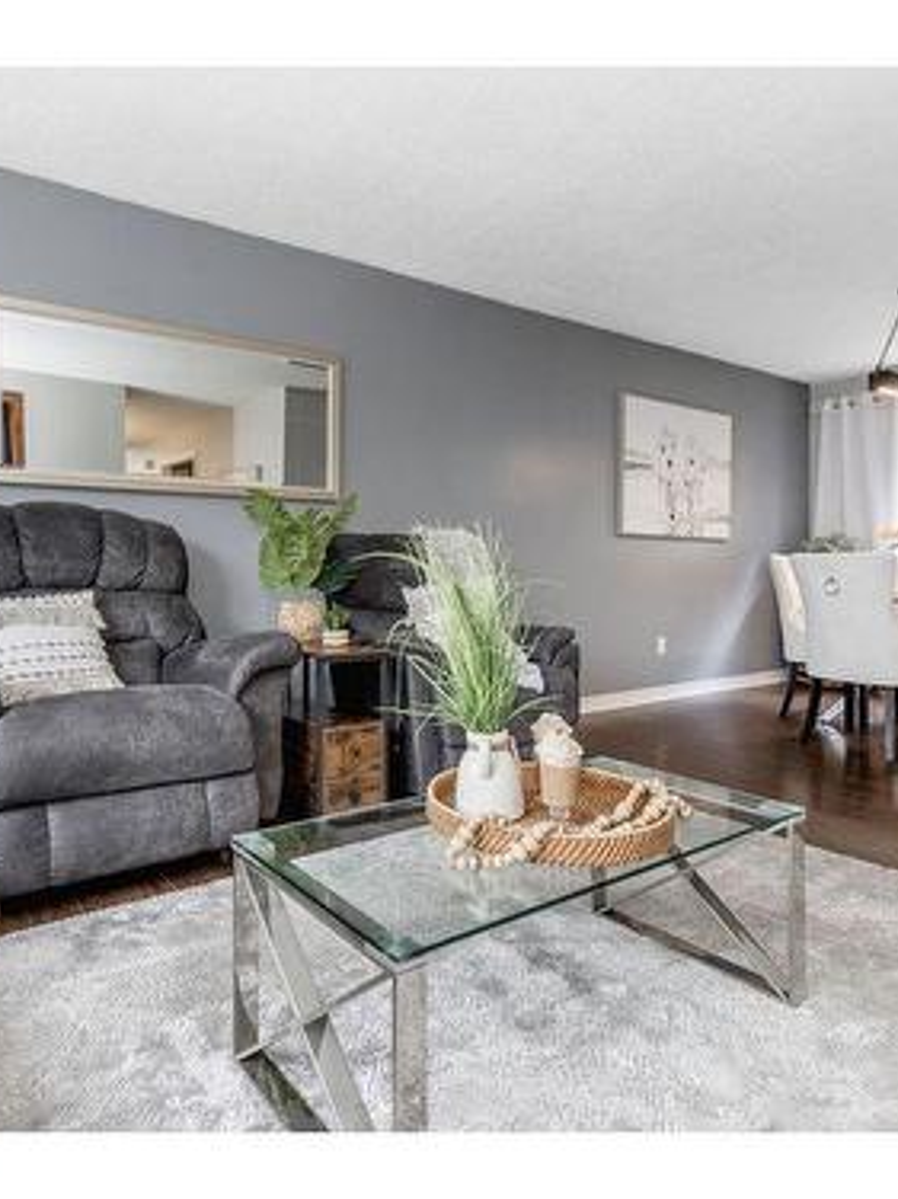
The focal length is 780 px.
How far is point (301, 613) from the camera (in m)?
2.899
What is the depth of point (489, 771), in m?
1.337
